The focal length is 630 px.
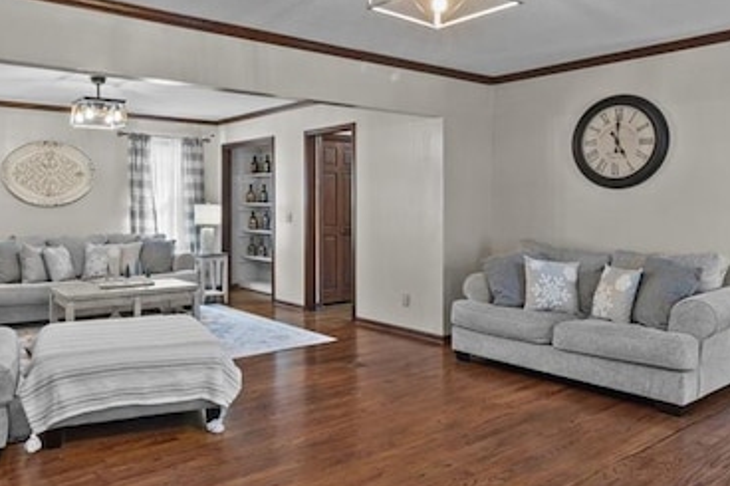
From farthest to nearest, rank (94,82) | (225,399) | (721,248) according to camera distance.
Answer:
(94,82) > (721,248) > (225,399)

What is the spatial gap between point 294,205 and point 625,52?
3.95 meters

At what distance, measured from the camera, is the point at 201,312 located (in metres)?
6.78

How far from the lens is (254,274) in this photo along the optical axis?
30.2 ft

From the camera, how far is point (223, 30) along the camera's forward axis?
408cm

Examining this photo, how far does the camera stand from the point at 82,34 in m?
3.50

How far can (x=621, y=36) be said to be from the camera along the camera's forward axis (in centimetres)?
475

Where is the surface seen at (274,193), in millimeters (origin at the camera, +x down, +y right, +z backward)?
(-632, -1176, -8031)

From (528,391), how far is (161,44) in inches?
130

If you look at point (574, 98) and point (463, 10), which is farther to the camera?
point (574, 98)

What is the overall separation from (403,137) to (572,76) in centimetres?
155

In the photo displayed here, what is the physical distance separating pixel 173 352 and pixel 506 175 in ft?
12.5

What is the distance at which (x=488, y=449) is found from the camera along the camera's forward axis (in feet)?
11.1

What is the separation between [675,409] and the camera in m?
4.00

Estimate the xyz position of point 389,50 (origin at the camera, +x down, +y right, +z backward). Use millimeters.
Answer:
(-1487, 172, -4977)

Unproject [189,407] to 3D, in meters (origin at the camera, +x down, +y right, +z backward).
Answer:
(0.92, -0.99, -3.44)

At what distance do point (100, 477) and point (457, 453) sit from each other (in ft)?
5.78

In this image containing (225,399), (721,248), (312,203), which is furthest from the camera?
(312,203)

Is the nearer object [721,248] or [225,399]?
[225,399]

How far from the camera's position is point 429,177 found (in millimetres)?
5931

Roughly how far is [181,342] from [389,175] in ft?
11.0

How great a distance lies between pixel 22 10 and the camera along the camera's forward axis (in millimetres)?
3289

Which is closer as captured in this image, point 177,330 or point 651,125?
point 177,330
